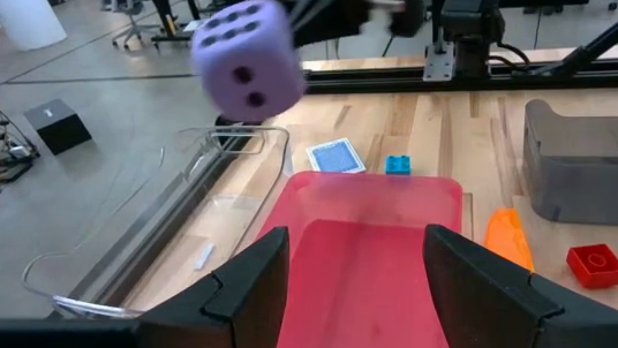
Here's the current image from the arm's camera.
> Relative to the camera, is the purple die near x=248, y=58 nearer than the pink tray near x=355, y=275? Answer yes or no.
Yes.
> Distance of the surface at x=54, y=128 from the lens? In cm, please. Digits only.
273.0
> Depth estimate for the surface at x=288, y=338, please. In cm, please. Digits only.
34.1
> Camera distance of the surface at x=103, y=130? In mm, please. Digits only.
2956
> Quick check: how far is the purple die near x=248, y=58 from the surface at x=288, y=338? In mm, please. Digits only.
248
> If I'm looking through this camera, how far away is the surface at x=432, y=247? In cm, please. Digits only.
9.7
